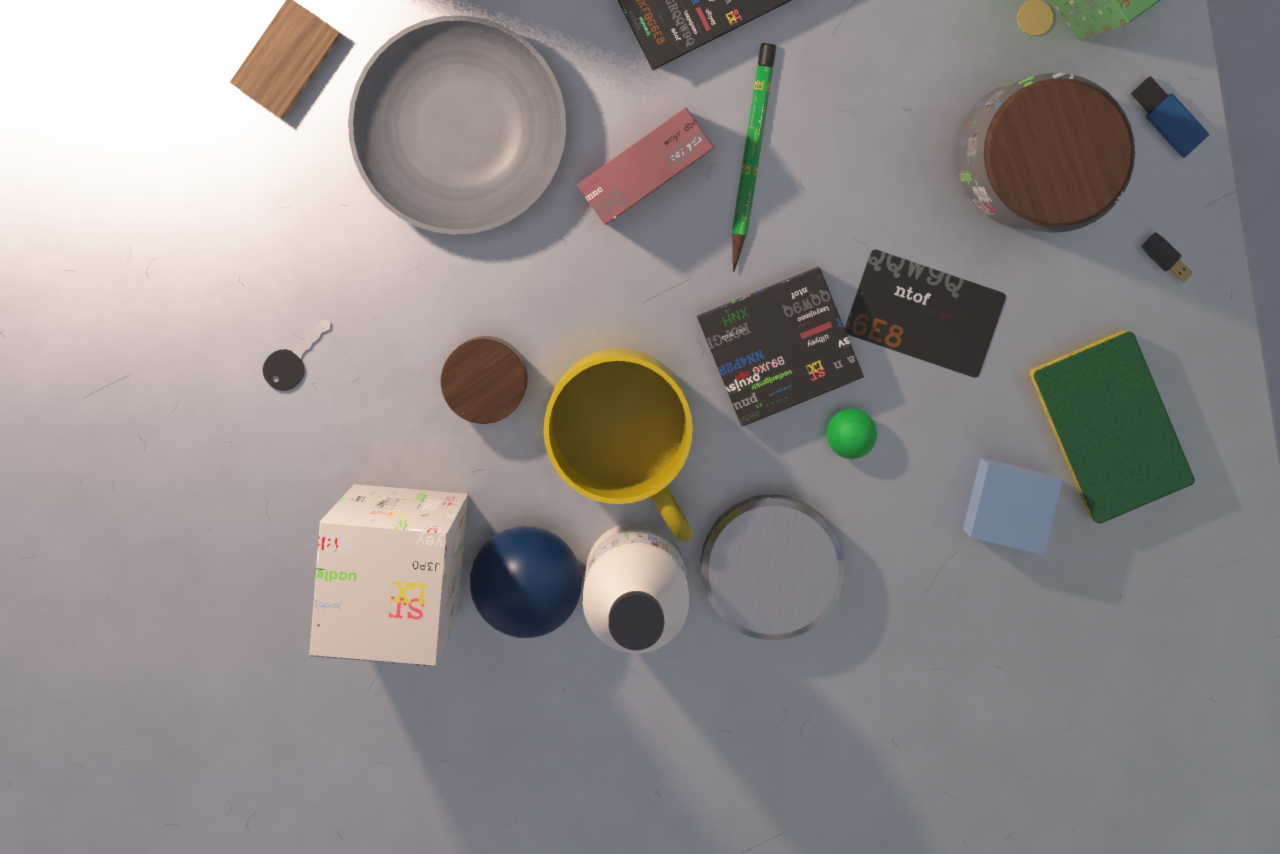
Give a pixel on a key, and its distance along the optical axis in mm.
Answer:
(291, 361), 1960 mm

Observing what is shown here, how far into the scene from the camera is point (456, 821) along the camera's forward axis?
1.984 metres

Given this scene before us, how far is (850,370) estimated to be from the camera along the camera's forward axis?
1935mm

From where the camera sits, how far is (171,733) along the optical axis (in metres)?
1.980

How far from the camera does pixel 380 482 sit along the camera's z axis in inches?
77.52

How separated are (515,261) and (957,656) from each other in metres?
0.358

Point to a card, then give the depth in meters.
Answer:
[925,313], 1.962 meters

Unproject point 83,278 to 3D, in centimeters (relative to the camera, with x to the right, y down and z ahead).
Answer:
(-33.4, -8.9, 195.9)

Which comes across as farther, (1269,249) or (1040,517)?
(1269,249)

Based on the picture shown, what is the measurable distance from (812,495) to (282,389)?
1.066 feet

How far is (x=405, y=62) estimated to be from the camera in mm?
1937

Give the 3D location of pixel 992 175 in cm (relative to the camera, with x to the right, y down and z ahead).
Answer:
(19.6, -14.0, 181.8)

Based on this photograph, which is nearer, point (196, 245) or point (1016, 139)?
point (1016, 139)

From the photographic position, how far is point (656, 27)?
191.5 centimetres

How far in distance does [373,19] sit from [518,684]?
1.342ft

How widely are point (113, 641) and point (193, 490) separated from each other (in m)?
0.104

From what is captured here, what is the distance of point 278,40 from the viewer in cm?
192.8

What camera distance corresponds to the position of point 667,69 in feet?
6.402
